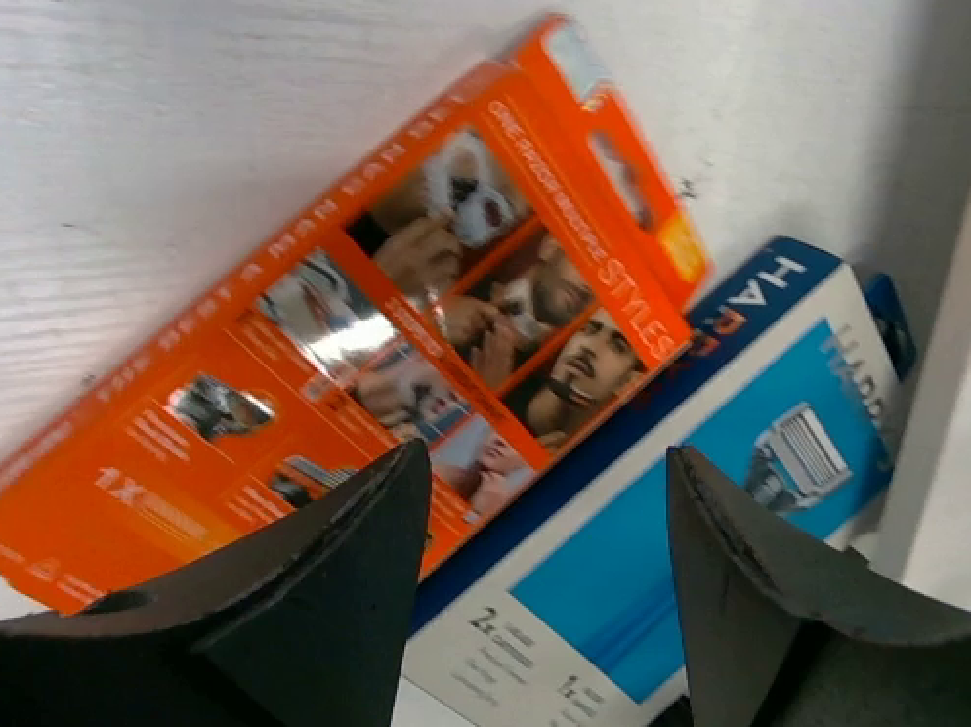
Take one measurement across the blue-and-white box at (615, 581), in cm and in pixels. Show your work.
True span ≈ 18.9 cm
Edges: (475, 724), (872, 321)
Span in the image = sqrt((872 - 475)^2 + (724 - 321)^2) = 566 px
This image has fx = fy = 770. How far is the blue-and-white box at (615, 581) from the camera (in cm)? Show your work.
Depth = focal length * true span / span in the image = 770 * 18.9 / 566 = 25.7 cm
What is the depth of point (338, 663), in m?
0.09
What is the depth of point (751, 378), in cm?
24.3
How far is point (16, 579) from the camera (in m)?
0.18
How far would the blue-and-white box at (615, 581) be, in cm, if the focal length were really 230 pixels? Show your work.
Depth = focal length * true span / span in the image = 230 * 18.9 / 566 = 7.7 cm
